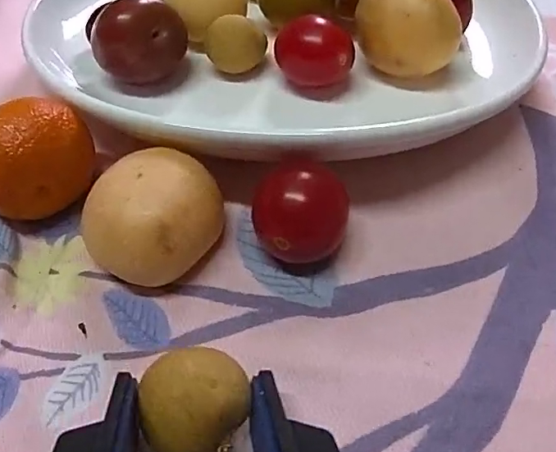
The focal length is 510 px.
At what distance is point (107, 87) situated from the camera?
0.209m

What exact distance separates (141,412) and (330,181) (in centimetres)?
8.4

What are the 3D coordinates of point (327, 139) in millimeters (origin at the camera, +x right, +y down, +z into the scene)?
(15, -25, 147)

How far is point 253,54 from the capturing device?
0.673 ft

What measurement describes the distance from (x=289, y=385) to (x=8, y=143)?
11.6cm

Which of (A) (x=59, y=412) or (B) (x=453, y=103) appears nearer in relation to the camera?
(A) (x=59, y=412)

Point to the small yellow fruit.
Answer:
[194, 417]

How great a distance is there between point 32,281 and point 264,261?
3.02 inches

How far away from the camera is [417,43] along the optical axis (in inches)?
7.48

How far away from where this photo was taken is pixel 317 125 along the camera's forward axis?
0.192 meters

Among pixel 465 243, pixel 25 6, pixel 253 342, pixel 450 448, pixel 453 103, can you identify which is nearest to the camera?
pixel 450 448

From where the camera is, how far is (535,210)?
174 mm

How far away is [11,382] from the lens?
0.128 meters

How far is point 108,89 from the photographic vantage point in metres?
0.207

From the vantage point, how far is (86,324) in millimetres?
142

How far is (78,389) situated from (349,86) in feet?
0.520

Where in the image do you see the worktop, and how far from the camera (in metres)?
(450, 316), 0.147 metres

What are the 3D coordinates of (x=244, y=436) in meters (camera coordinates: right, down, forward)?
(-0.008, 0.054, 0.123)
